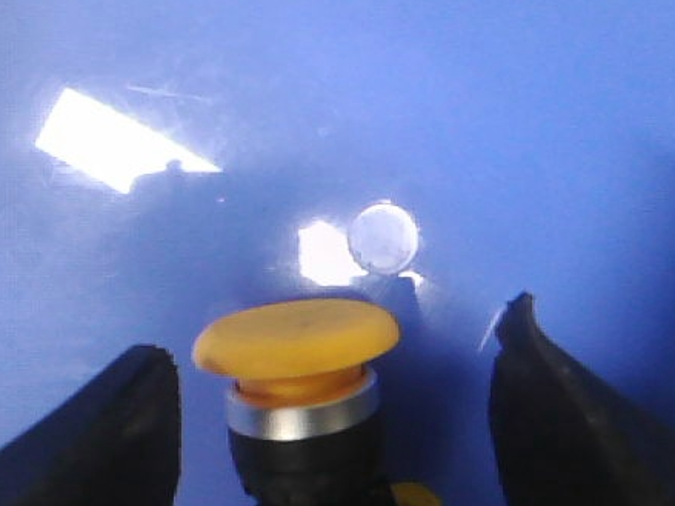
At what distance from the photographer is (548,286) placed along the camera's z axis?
0.173 meters

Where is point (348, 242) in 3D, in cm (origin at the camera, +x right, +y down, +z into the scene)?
(0.2, -0.2, 16.8)

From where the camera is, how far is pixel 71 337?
161 mm

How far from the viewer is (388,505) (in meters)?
0.141

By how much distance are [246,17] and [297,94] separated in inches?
0.79

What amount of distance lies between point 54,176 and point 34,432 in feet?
0.276

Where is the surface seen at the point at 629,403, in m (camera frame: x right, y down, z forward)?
(0.037, 0.019, 0.096)

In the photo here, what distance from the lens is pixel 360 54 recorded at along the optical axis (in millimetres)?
168

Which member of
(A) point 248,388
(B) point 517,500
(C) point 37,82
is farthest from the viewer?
(C) point 37,82

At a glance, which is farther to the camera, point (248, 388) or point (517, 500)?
point (248, 388)

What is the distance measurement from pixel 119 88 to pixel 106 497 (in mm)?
96

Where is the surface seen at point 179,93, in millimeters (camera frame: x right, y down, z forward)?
(-34, -35, 163)

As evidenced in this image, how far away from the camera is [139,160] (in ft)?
0.531

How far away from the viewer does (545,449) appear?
0.105m

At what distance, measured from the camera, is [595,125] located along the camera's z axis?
174mm

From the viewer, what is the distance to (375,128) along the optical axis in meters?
0.169

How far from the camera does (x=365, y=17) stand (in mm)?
168

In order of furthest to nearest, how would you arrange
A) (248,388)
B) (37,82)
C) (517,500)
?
(37,82) → (248,388) → (517,500)

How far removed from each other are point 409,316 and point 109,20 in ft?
0.301

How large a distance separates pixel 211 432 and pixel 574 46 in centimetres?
11.9

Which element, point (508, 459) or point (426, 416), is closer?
point (508, 459)

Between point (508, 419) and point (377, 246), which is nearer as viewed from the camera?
point (508, 419)

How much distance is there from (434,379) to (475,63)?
0.072m
